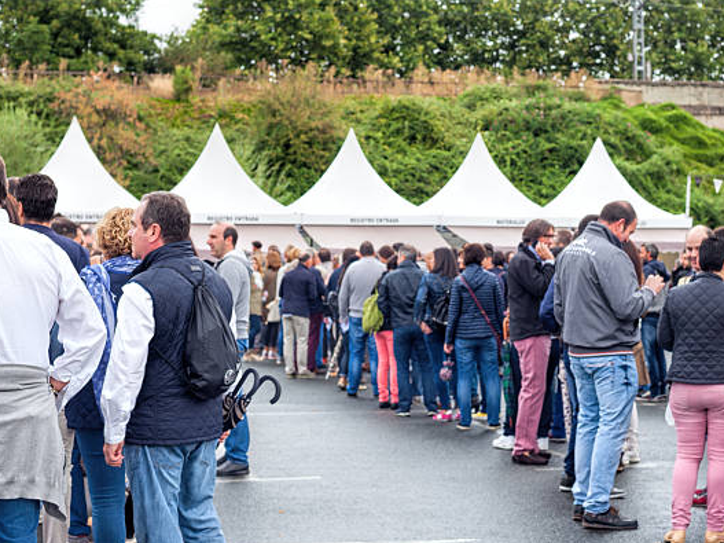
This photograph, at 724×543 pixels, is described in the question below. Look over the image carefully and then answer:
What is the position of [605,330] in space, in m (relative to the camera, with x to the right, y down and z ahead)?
(1.73, 0.42, 7.21)

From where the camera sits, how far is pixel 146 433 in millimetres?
4662

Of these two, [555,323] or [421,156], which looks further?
[421,156]

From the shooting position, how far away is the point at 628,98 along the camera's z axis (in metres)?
48.5

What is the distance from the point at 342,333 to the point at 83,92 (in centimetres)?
2444

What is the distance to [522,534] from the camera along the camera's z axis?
279 inches

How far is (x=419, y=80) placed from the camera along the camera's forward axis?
147 ft

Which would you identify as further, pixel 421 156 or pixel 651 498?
pixel 421 156

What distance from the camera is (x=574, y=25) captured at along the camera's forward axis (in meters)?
62.9

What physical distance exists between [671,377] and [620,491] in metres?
1.81

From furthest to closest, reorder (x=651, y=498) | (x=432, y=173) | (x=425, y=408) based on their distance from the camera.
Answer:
(x=432, y=173)
(x=425, y=408)
(x=651, y=498)

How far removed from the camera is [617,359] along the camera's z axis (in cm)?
724

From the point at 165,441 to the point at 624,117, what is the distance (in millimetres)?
40331

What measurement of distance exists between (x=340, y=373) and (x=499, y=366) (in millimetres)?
4947

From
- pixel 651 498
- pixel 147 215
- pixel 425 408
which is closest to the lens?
pixel 147 215

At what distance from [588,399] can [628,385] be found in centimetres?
31

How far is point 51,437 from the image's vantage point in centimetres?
420

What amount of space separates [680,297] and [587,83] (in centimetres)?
4111

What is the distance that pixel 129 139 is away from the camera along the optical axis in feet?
117

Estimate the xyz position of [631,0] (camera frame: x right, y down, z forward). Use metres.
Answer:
(15.40, -15.48, 57.96)

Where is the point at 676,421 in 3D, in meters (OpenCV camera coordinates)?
(2.15, 1.02, 6.94)

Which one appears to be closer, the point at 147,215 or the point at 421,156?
the point at 147,215

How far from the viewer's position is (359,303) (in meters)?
15.0
